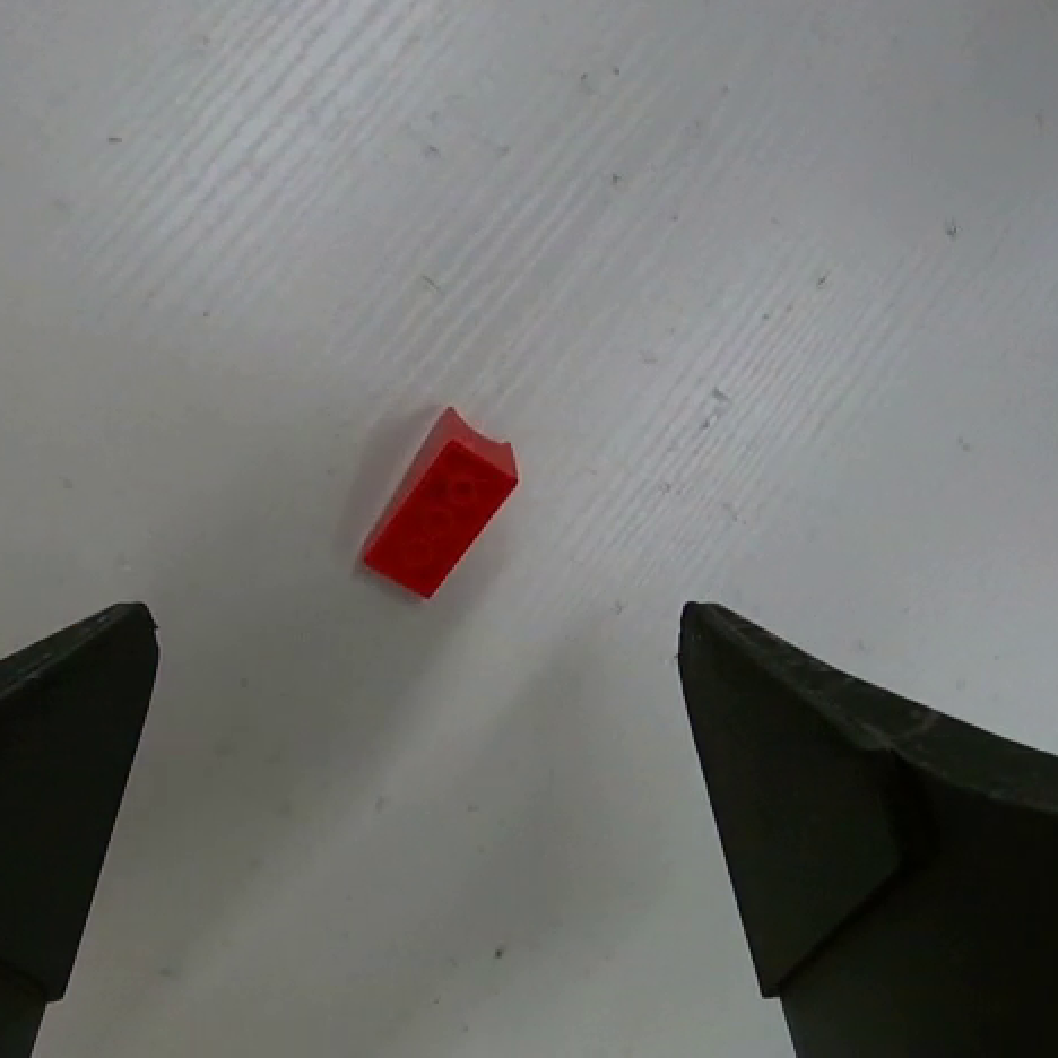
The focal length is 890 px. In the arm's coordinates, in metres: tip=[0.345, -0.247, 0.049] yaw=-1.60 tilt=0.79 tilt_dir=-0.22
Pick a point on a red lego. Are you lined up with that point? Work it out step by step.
Red lego: at (462, 475)
Where the gripper would land if it went straight down: (385, 587)
Offset right in the image: about 0.012 m
Offset up in the image: about 0.023 m
Image right, in the arm's axes = (cos(yaw), sin(yaw)) = (cos(-1.60), sin(-1.60)) = (-0.029, -1.000)
Image up, in the arm's axes = (-sin(yaw), cos(yaw)) = (1.000, -0.029)
Move = offset right * image right + offset up * image up = 0.012 * (-0.029, -1.000) + 0.023 * (1.000, -0.029) = (0.023, -0.013) m
New position = tip + move = (0.345, -0.247) + (0.023, -0.013) = (0.368, -0.260) m
Distance to move = sqrt(0.023^2 + (-0.013)^2) = 0.026 m
Lined up (within 0.02 m)? 0.026 >= 0.02, so no
